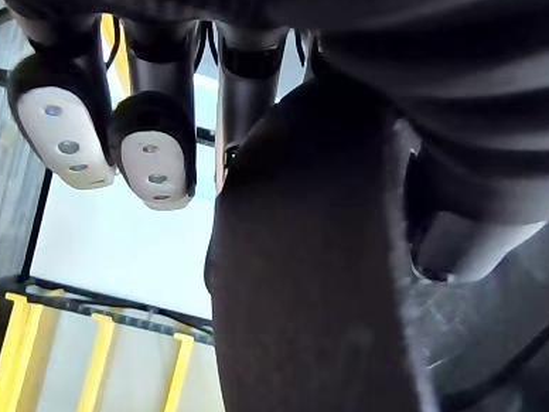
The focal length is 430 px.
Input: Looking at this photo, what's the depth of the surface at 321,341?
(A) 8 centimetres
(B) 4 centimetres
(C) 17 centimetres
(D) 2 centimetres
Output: A
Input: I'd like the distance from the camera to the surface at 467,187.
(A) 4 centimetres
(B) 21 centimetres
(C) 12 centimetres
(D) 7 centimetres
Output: D
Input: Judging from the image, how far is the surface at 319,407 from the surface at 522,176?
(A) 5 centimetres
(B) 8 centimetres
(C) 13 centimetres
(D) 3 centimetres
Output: A
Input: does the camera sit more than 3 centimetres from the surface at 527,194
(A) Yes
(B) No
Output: A
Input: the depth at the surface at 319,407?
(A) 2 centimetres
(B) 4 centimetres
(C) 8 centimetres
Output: C
